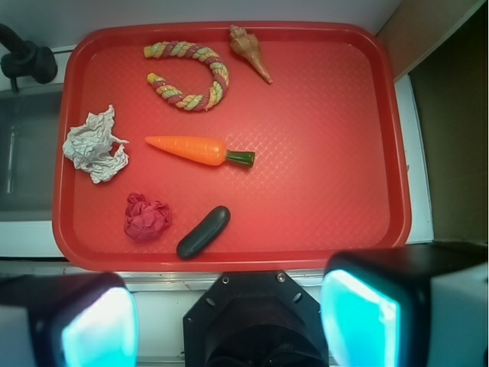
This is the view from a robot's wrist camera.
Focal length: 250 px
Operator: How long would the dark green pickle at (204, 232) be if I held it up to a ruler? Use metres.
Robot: around 0.072 m
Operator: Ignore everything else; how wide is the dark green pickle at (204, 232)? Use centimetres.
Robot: around 2.3 cm
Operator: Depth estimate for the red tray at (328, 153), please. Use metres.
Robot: around 0.294 m
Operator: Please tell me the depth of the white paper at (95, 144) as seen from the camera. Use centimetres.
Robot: around 25.9 cm
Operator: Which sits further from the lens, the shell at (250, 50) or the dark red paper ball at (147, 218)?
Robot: the shell
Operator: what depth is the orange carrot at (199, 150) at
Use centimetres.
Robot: around 27.4 cm
